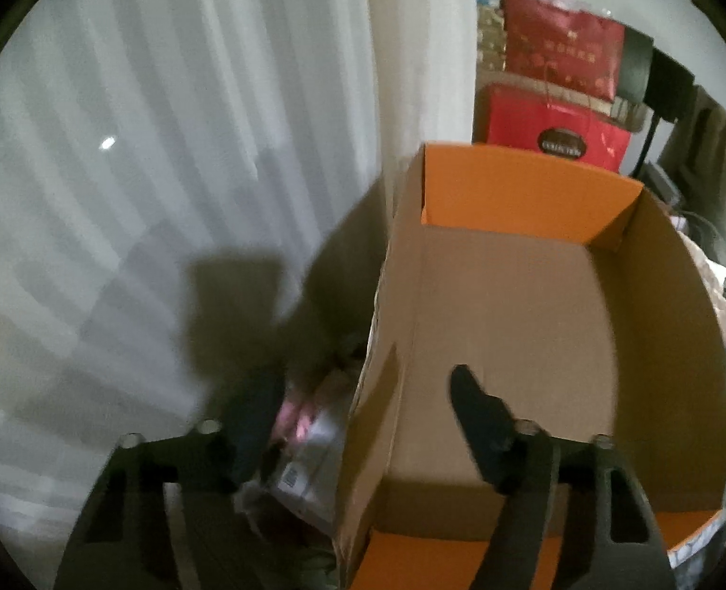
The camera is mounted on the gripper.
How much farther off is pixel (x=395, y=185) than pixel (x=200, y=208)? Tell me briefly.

Around 0.112 m, I think.

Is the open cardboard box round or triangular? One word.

Rectangular

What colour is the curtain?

The curtain is white.

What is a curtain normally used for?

It is normally used to cover a window or screen off a space.

